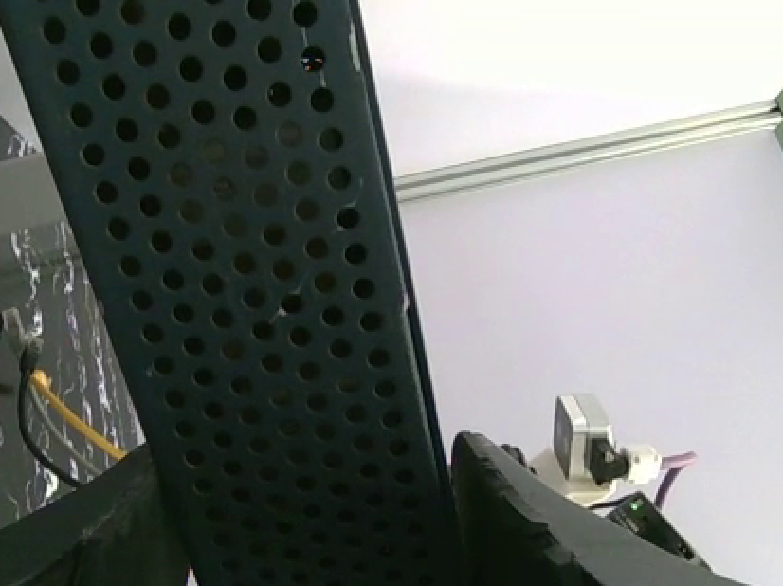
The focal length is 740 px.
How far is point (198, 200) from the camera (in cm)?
9.5
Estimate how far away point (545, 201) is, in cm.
105.5
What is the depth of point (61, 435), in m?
0.71
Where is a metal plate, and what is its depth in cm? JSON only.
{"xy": [182, 33], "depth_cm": 8.9}
